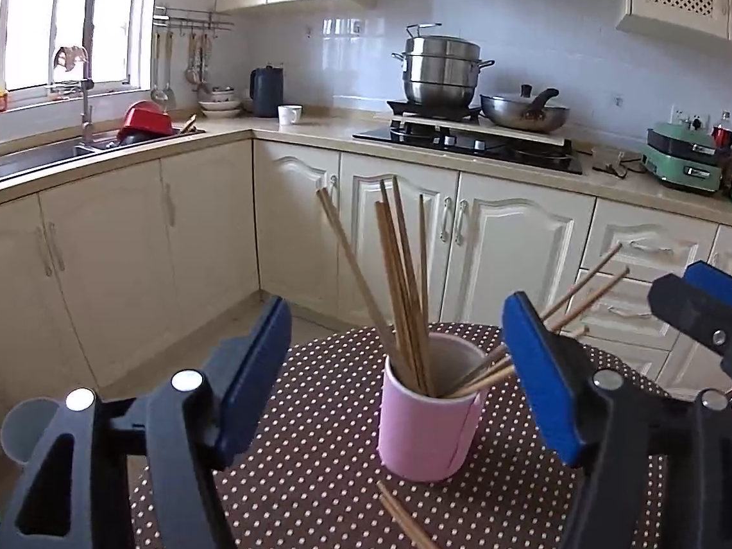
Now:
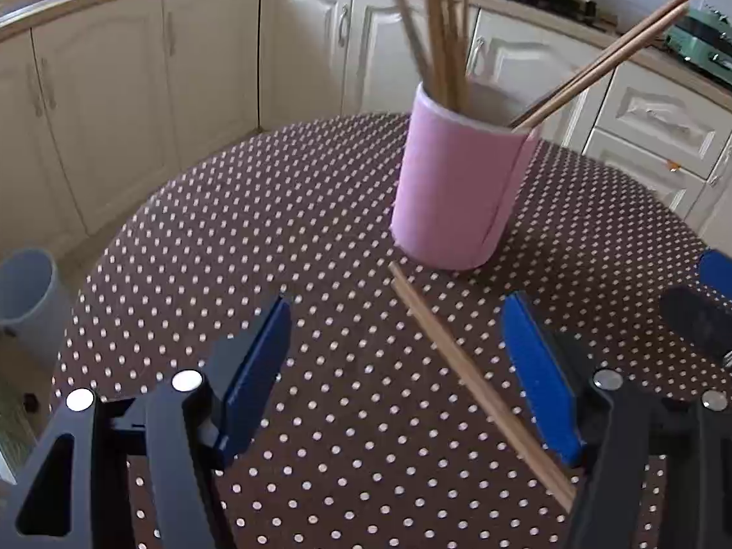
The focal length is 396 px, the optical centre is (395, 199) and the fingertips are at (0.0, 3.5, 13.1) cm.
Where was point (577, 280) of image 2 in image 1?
[538, 473]
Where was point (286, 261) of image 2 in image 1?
[294, 481]
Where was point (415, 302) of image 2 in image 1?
[398, 512]
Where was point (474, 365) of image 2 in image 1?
out of view
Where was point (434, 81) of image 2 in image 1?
[400, 353]
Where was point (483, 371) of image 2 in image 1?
out of view
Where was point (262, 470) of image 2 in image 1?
out of view
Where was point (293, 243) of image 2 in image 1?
[298, 467]
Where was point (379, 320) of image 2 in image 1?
[370, 526]
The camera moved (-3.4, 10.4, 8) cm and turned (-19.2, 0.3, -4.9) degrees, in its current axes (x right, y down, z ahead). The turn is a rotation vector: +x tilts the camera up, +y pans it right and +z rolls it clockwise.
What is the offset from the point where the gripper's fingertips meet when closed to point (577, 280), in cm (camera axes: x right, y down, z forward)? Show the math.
Same point in image 1: (538, 473)
Lens distortion: too large to triangulate
Depth: about 32.2 cm
Right of the camera: about 16.2 cm
Down from the camera: about 7.2 cm
Offset = (right, down, depth) - fingertips = (16.2, 7.2, 32.2) - (0.0, 3.5, 13.1) = (16.2, 3.7, 19.1) cm
Between the fingers? no
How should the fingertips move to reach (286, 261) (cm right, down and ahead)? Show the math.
Same point in image 1: (294, 481)
Lens distortion: too large to triangulate
Depth: about 29.4 cm
Right of the camera: about -8.4 cm
Down from the camera: about 4.8 cm
Offset = (right, down, depth) - fingertips = (-8.4, 4.8, 29.4) - (0.0, 3.5, 13.1) = (-8.4, 1.3, 16.3) cm
Between the fingers? no
